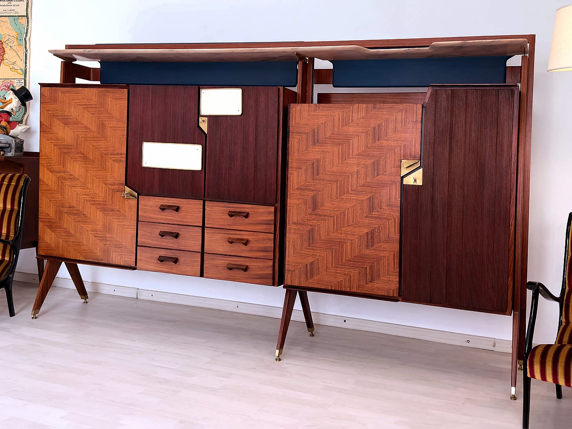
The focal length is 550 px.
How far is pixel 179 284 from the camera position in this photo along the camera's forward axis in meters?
3.90

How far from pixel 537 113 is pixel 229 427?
7.40ft

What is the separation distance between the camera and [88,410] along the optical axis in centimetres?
218

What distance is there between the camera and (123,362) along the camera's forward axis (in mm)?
2703

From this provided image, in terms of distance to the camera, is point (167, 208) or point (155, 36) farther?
point (155, 36)

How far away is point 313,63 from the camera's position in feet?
9.82

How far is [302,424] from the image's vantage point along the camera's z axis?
212cm

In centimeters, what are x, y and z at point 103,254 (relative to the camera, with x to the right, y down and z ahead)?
(-107, 23, 323)

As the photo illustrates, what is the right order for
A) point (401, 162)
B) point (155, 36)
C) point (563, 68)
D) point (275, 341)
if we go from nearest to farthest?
point (563, 68), point (401, 162), point (275, 341), point (155, 36)

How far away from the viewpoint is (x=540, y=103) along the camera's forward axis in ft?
9.69

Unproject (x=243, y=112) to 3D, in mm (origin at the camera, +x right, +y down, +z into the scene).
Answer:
(-225, -536, 2891)

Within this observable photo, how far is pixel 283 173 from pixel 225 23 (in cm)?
135

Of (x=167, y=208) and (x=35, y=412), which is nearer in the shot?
(x=35, y=412)

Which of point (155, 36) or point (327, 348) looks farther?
point (155, 36)

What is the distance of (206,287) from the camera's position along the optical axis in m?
3.82

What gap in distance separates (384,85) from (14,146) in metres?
2.67

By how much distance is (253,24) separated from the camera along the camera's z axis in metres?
3.57

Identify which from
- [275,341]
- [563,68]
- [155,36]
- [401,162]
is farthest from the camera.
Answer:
[155,36]

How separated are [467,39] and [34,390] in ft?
8.56

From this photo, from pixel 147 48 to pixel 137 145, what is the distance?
65cm

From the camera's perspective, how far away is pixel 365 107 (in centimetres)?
268

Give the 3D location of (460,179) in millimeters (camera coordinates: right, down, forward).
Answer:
(805, -162, 2529)

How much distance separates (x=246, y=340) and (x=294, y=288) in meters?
0.50
